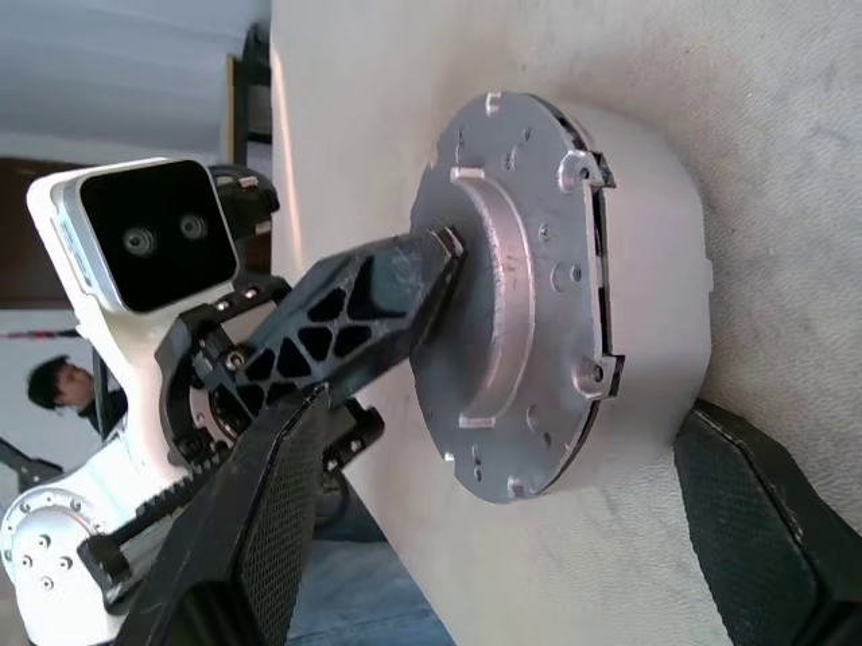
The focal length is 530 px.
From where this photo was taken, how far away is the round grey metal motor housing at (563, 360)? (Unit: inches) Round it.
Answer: 4 in
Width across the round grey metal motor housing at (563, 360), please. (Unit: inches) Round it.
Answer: 2 in
